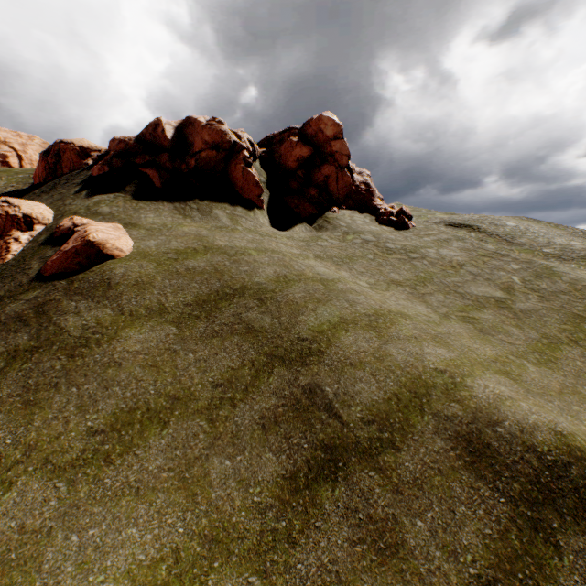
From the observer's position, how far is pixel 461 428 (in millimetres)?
7430

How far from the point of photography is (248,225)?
18.4 m

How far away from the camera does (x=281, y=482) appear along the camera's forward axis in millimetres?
6668

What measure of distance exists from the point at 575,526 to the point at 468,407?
2.71 metres

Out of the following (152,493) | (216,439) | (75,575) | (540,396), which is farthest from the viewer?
(540,396)

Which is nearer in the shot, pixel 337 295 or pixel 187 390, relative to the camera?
pixel 187 390

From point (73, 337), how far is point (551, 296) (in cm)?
2197

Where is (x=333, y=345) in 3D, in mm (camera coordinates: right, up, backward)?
(1327, -1714, -9539)

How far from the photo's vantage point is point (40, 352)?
841 centimetres

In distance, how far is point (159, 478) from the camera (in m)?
6.55

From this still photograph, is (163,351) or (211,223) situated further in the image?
(211,223)

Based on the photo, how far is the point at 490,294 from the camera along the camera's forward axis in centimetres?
1598

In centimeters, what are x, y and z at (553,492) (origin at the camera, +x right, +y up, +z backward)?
(557, -426, -627)

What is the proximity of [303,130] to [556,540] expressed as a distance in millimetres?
28997

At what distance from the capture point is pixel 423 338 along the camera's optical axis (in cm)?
1057

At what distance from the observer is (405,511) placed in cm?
617

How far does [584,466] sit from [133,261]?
48.7 ft

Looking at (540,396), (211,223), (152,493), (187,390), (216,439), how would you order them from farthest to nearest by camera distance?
(211,223) → (540,396) → (187,390) → (216,439) → (152,493)

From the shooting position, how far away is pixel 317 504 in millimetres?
6305

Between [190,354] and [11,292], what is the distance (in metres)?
7.38

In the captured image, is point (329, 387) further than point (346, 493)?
Yes

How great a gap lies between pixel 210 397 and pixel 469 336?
10397 mm

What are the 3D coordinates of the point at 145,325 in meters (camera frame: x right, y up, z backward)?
(-4.86, -1.07, -9.63)
